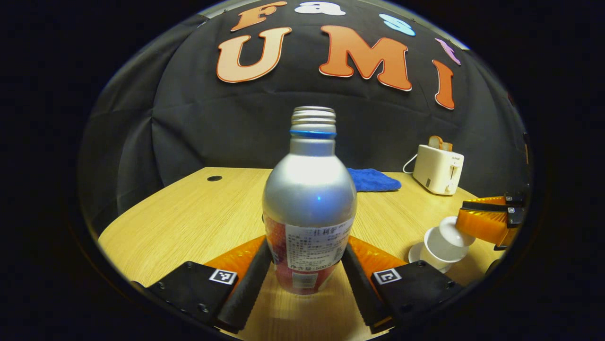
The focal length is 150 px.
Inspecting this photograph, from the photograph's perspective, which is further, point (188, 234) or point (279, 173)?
point (188, 234)

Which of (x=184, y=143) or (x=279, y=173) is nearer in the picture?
(x=279, y=173)

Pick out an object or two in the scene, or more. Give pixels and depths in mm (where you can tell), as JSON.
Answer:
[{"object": "smooth silver metal water bottle", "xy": [309, 204]}, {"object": "wood-grain table", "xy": [188, 213], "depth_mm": 249}]

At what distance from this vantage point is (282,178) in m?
0.083

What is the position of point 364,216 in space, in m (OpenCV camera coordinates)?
(0.123, 0.097, 0.272)

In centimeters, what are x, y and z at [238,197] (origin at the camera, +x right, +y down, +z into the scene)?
(-15.4, 6.5, 34.0)

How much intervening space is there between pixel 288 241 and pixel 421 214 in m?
0.343

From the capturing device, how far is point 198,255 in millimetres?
151

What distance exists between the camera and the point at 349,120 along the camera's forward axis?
0.476 m

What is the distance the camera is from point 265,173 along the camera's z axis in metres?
0.516

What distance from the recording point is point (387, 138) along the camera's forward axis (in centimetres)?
50.7

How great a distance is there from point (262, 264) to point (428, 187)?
0.545m

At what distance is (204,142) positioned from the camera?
1.631ft

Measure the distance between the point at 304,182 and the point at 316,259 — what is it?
63 mm

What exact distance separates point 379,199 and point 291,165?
13.06 inches

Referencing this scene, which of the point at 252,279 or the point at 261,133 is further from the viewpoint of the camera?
the point at 261,133

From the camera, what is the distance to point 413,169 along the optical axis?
0.546 metres

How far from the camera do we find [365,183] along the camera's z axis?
0.413m
